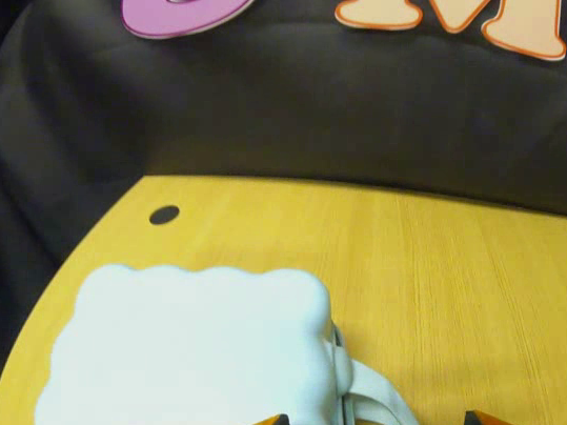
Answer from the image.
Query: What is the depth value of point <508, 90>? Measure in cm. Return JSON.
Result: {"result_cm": 34.8}
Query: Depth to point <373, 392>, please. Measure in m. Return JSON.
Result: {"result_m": 0.180}
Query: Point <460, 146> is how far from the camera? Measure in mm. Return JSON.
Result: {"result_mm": 428}
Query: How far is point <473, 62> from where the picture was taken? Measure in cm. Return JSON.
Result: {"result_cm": 34.2}
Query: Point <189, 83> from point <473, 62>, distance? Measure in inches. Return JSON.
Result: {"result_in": 15.0}
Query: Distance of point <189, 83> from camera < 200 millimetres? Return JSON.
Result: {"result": false}
